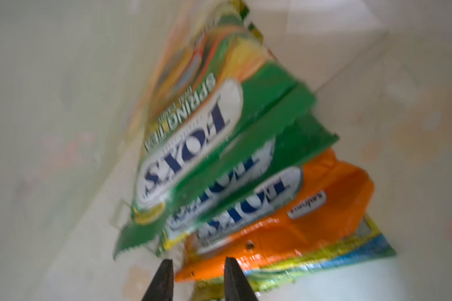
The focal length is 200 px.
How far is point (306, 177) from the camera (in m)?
0.115
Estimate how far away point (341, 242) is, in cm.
10.5
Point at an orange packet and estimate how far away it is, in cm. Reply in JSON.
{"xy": [323, 214], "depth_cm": 11.0}
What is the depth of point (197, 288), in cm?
16.1
